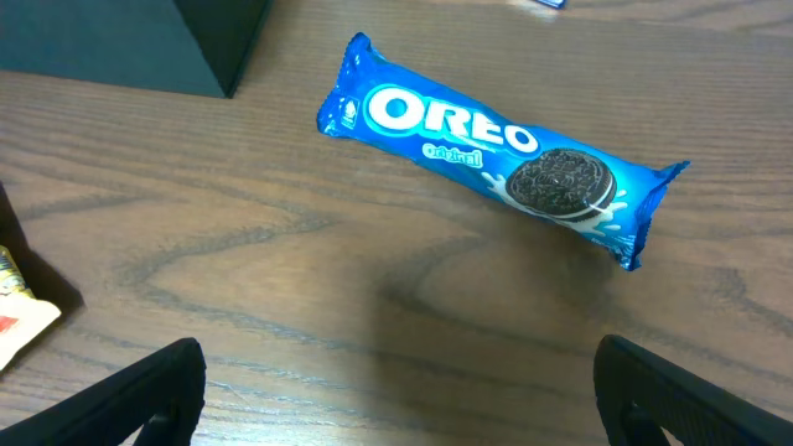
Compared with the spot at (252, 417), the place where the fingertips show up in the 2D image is higher.
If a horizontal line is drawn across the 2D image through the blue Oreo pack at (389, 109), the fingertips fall below it.
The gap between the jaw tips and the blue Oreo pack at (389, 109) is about 14.4 cm.
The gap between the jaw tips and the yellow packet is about 19.3 cm.
